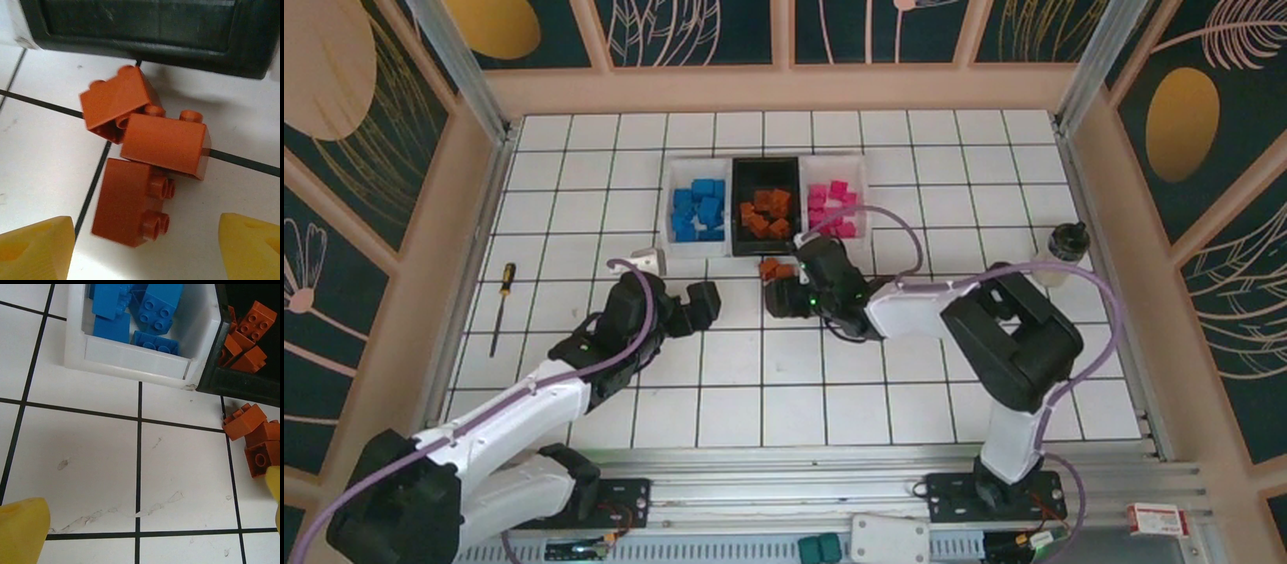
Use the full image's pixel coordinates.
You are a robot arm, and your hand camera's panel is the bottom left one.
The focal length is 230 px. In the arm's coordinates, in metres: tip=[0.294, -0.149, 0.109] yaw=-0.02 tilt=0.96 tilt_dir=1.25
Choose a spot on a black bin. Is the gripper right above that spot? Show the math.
Black bin: at (247, 386)
Where the gripper would land: (110, 520)
Offset right in the picture ≈ 0.121 m
Offset up in the picture ≈ 0.128 m
Picture right, in the arm's axes = (cos(yaw), sin(yaw)) = (cos(-0.02), sin(-0.02)) = (1.000, -0.020)
Picture up, in the arm's axes = (-sin(yaw), cos(yaw)) = (0.020, 1.000)
Move = offset right × picture right + offset up × picture up = 0.121 × (1.000, -0.020) + 0.128 × (0.020, 1.000) = (0.124, 0.126) m
Target = tip + move = (0.294, -0.149) + (0.124, 0.126) = (0.418, -0.023) m
Distance to move = √(0.124² + 0.126²) = 0.177 m
Lined up (within 0.02 m)? 0.177 ≥ 0.02, so no
